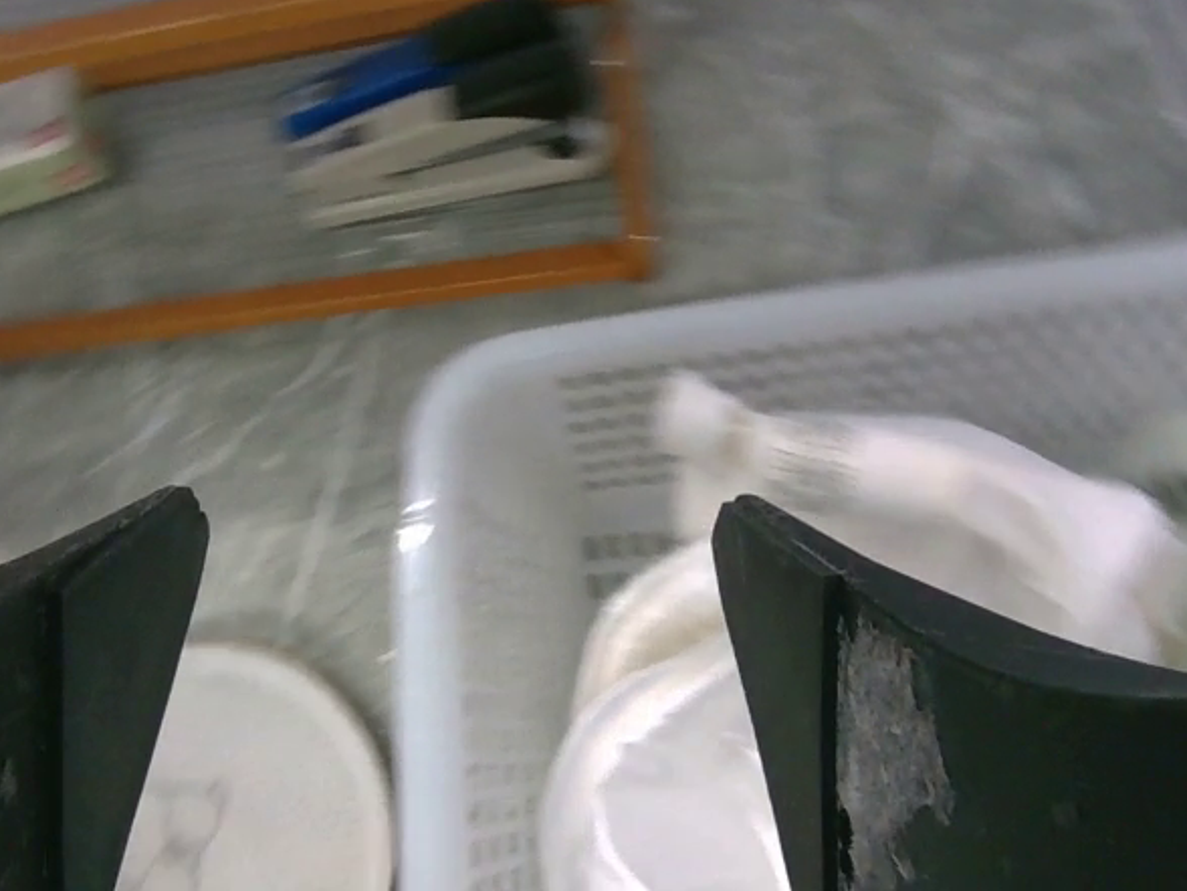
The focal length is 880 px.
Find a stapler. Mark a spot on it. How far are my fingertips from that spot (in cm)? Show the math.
Where the fingertips would meet: pixel (458, 512), depth ≈ 14.9 cm
Stapler: pixel (430, 134), depth ≈ 39.3 cm
Forward = object depth - fingertip depth = 39.3 - 14.9 = 24.4 cm
Right of the fingertips ≈ -2.2 cm
Down from the fingertips ≈ -13.9 cm
Total distance = sqrt(forward^2 + right^2 + down^2) = sqrt(24.4^2 + (-2.2)^2 + (-13.9)^2) = 28.2 cm
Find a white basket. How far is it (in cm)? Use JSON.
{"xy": [1050, 346], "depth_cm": 28.8}
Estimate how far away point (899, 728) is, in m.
0.082
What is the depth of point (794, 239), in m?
0.401
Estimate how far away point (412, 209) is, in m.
0.435
